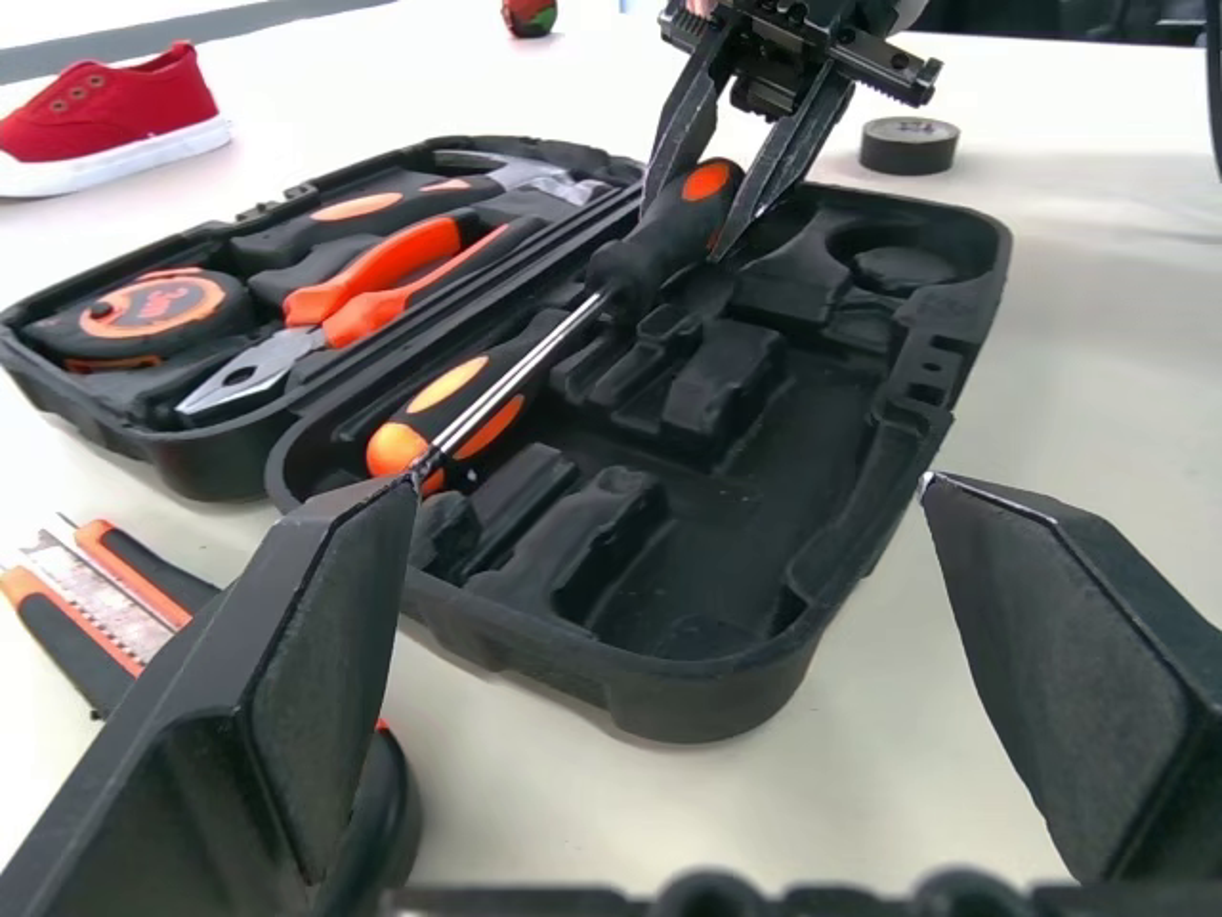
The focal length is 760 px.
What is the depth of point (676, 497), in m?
0.198
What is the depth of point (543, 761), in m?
0.149
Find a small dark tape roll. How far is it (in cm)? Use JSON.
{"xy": [909, 144], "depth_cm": 40.5}
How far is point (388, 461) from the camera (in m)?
0.192
